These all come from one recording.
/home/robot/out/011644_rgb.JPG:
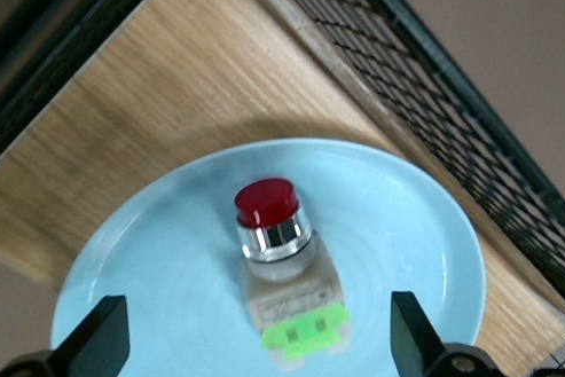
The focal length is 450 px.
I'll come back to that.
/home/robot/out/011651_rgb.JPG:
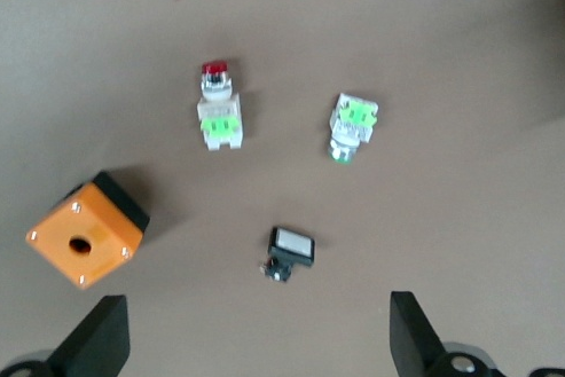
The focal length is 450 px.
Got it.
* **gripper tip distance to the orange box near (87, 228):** 12 in
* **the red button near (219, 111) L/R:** left
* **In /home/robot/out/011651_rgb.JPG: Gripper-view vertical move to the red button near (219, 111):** up
